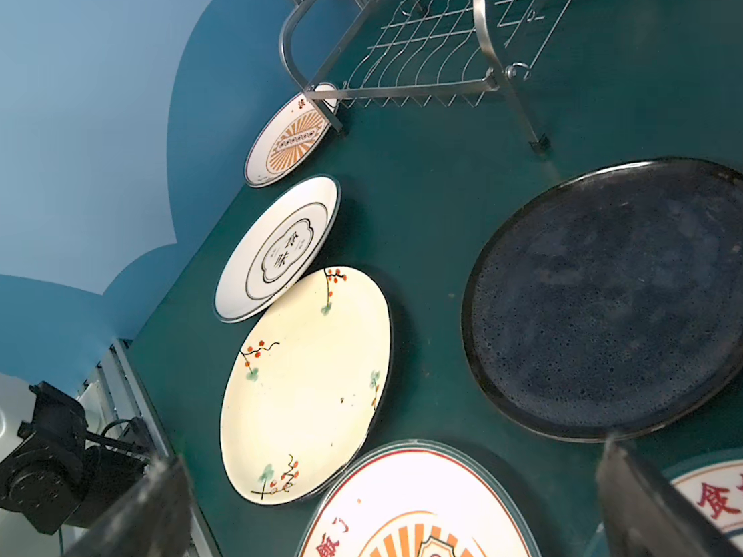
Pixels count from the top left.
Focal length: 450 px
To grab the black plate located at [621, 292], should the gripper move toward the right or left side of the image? Right
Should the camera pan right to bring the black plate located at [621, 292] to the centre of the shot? Yes
